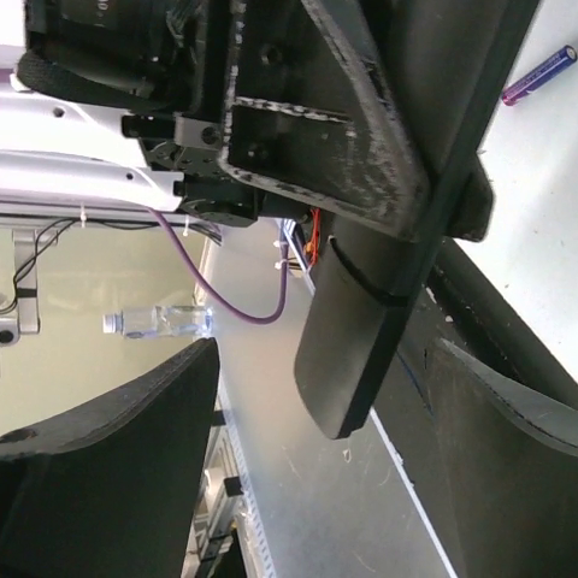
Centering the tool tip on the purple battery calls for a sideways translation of 126 millimeters right.
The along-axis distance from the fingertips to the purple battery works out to 167 millimeters.
